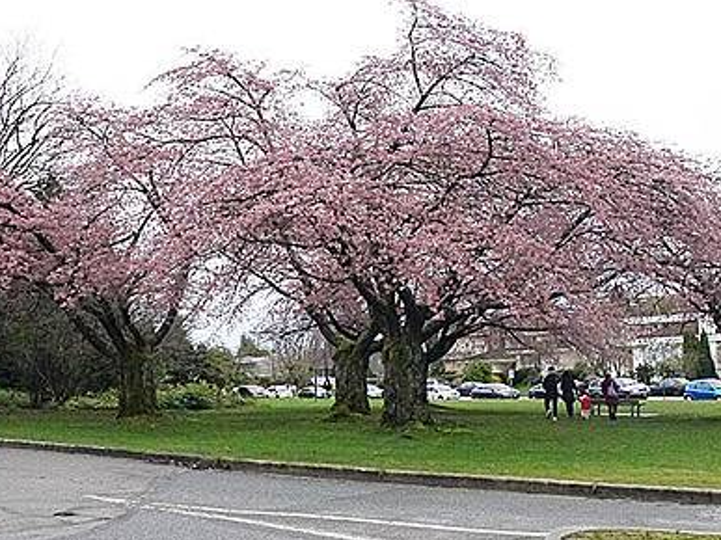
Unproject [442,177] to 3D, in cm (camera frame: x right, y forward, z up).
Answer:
(176, 2445, 197)

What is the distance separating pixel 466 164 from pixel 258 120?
7222 millimetres

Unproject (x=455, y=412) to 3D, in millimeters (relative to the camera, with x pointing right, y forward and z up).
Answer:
(3448, 41231, -5173)

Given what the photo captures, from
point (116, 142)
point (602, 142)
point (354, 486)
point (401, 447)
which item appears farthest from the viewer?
point (116, 142)

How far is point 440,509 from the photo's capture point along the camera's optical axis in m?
13.0

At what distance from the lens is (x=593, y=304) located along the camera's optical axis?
30060mm

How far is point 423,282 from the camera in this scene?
73.9ft

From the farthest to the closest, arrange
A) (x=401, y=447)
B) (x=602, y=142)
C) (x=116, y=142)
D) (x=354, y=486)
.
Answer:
(x=116, y=142) > (x=602, y=142) > (x=401, y=447) > (x=354, y=486)

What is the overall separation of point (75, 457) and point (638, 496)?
1060 cm

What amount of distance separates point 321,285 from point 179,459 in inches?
433

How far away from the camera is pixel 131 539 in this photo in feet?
34.4

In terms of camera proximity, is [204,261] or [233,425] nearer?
[204,261]

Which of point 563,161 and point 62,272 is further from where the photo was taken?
point 62,272

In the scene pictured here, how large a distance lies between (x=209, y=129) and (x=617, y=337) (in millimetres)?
15894

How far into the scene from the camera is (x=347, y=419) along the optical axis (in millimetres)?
31587

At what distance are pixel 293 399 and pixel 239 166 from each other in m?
46.2

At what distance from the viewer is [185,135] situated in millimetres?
29939

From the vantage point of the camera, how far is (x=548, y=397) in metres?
36.5

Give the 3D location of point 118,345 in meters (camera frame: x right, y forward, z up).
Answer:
(-6.86, 32.71, -2.14)

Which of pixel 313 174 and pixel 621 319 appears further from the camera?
pixel 621 319

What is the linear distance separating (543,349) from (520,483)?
90.3ft

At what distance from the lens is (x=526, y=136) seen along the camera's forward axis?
77.8ft

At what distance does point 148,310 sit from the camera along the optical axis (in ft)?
113
